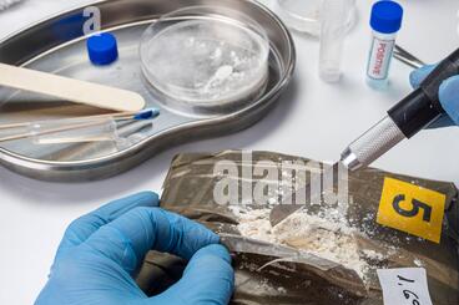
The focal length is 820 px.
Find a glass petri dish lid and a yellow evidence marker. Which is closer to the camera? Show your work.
Glass petri dish lid: pixel (205, 60), depth ≈ 60.3 cm
Yellow evidence marker: pixel (412, 209), depth ≈ 49.1 cm
Comparison: 49.1 < 60.3
Closer: yellow evidence marker
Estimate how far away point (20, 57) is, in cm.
60.3
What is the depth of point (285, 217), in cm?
48.3
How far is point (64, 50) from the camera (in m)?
0.616
